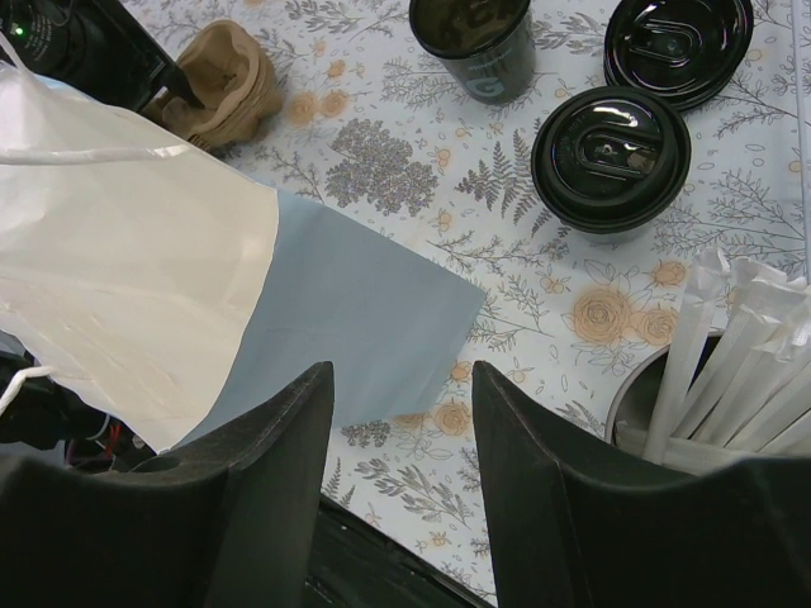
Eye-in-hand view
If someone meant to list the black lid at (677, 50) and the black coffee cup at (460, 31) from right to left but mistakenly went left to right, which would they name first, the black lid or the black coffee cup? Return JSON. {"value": "the black coffee cup"}
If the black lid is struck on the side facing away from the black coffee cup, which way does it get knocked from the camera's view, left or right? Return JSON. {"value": "left"}
